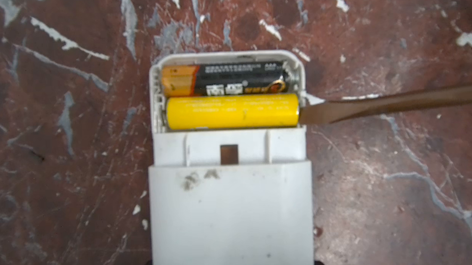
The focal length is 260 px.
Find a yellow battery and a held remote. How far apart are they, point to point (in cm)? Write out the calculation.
Yellow battery: at (233, 112), depth ≈ 8.3 cm
Held remote: at (231, 231), depth ≈ 8.1 cm
Difference across the image ≈ 3.5 cm
Depth difference = 8.3 - 8.1 = 0.2 cm
Straight-line distance = √(difference across the image² + depth difference²) = √(3.5² + 0.2²) = 3.5 cm
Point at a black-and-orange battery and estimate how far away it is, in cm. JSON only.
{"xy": [225, 80], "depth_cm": 8.5}
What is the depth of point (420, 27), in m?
0.096
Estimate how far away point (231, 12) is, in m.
0.096
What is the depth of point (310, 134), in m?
0.097
